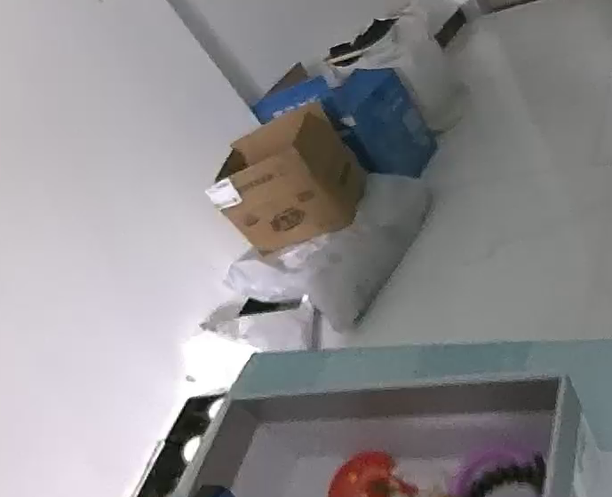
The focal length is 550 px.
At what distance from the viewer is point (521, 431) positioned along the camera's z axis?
202mm

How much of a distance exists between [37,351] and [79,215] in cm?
28.0

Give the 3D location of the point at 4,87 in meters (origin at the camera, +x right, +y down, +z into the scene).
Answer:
(-0.624, -0.346, 0.967)

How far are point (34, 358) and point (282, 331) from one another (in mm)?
515

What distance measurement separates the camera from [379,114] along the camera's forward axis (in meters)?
1.31

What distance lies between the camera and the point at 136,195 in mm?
1155

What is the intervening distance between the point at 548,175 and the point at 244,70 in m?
0.82

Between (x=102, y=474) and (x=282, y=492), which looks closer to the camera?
(x=282, y=492)

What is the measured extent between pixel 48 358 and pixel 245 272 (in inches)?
18.98

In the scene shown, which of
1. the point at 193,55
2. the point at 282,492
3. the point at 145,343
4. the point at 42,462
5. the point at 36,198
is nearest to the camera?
the point at 282,492

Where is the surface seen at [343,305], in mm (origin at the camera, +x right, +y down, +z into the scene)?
(74, 114, 1086)

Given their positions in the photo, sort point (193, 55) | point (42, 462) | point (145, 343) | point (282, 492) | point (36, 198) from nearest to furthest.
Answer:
point (282, 492), point (42, 462), point (36, 198), point (145, 343), point (193, 55)

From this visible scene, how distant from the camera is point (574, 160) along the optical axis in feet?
3.55

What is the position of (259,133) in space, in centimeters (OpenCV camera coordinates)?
(-11.2, -26.5, 125.0)

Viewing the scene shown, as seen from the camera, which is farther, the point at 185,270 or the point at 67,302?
the point at 185,270

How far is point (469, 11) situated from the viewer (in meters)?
2.30

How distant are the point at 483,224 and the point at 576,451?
3.213ft

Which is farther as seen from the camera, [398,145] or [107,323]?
[398,145]

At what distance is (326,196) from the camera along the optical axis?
1.12 meters

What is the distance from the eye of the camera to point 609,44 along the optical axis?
141.8 centimetres

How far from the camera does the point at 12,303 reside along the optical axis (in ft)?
3.12

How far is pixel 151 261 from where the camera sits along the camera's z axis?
1.17 m

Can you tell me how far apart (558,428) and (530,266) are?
0.83 meters
